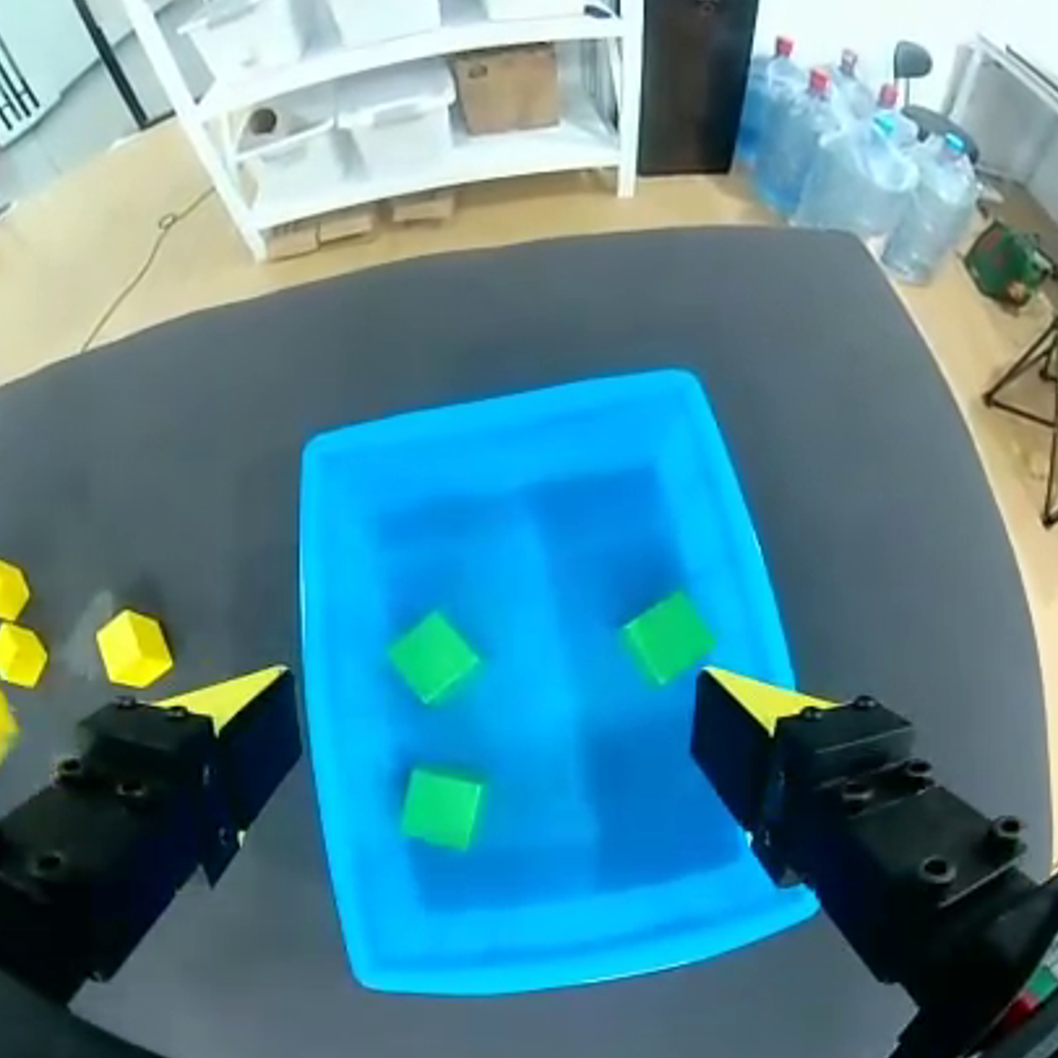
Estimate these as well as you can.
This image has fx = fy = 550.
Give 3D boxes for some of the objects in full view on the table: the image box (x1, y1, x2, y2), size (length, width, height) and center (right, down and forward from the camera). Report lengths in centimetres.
1. yellow block: [96, 610, 172, 688], [3.8, 3.4, 3.0], [-21.8, 7.5, 24.9] cm

